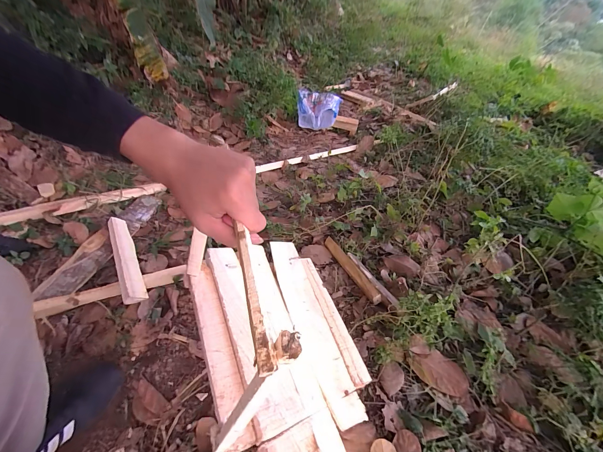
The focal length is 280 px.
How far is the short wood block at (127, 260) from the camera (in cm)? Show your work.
Edges: (115, 217), (136, 302)
Physical size ≈ 24.8 cm
Apparent size = √((136 − 115)² + (302 − 217)²) = 88 px
Distance = focal length × physical size / apparent size = 280 × 24.8 / 88 = 78.9 cm
